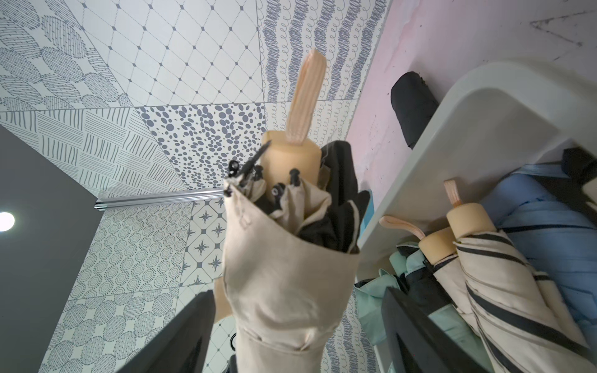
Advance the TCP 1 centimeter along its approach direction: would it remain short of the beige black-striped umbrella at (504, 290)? yes
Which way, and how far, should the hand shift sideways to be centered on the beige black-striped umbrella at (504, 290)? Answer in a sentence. For the fingers to line up with the beige black-striped umbrella at (504, 290), the hand should shift 13.4 centimeters right.
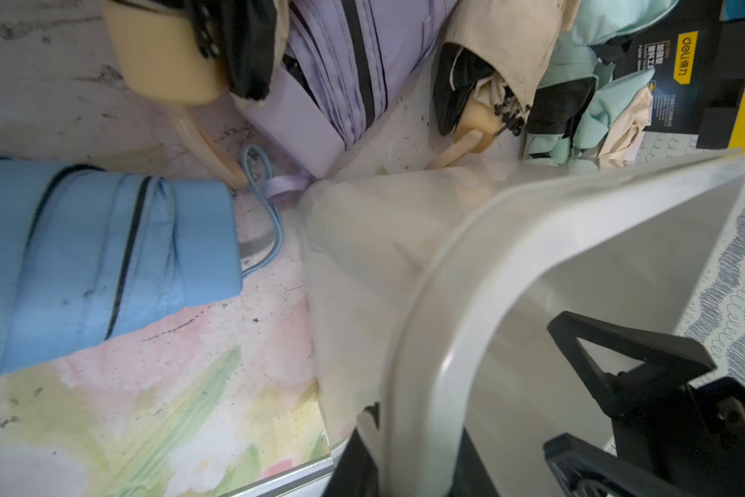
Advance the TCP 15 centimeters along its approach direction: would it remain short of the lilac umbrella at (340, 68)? no
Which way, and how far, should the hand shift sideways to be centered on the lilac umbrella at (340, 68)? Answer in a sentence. For the fingers to line up with the lilac umbrella at (340, 68), the hand should shift 3.2 centimeters left.
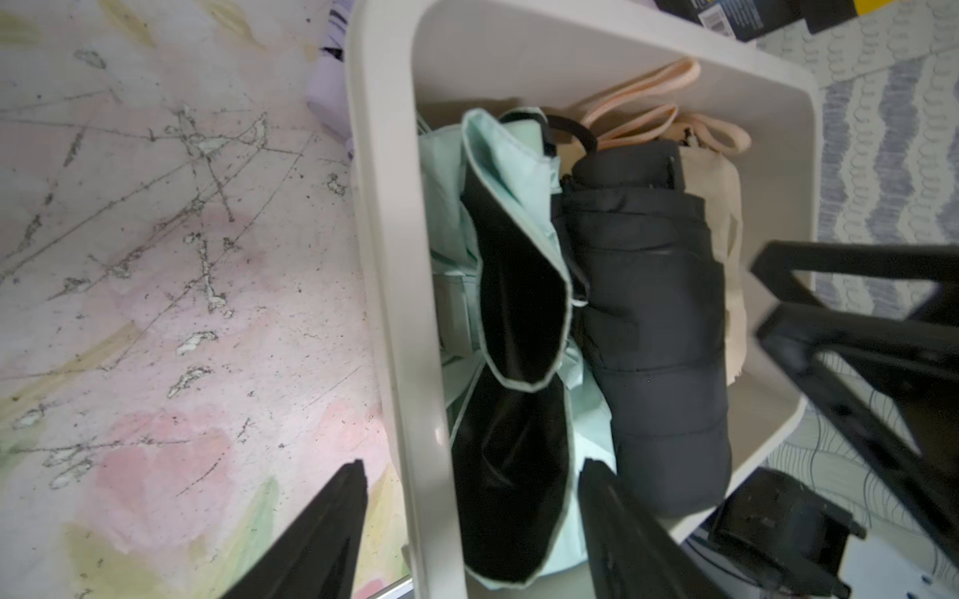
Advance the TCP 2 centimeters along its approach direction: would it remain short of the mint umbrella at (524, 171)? yes
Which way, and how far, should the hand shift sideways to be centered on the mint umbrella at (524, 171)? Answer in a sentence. For the fingers to line up with the mint umbrella at (524, 171), the hand should shift 1.4 centimeters right.
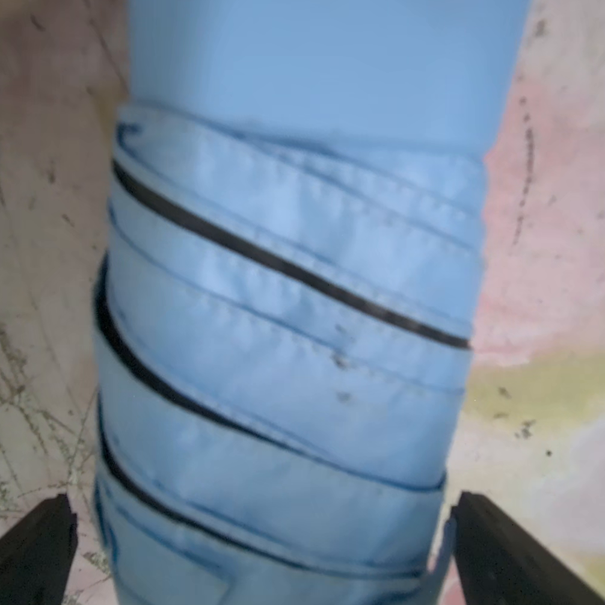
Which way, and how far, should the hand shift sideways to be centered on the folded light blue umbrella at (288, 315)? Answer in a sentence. For the fingers to line up with the folded light blue umbrella at (288, 315), the hand should shift 0.3 centimeters right.
